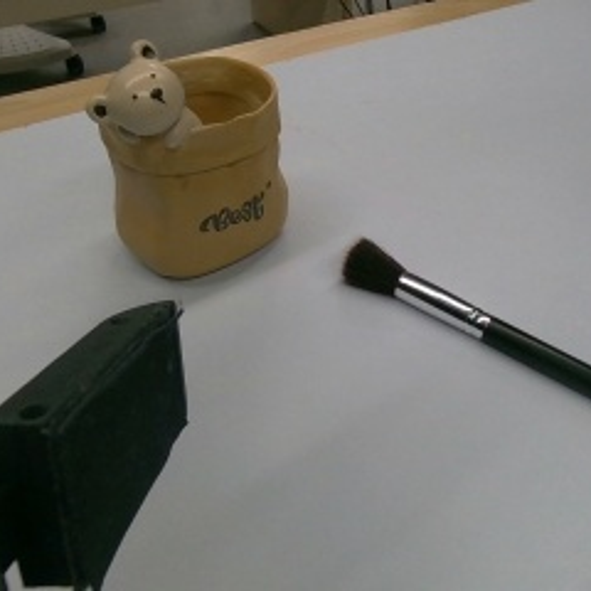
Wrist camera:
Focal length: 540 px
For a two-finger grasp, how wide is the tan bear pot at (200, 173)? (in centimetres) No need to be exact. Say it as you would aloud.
Seven centimetres
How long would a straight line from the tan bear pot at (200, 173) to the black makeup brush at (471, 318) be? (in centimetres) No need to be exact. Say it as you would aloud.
Thirteen centimetres
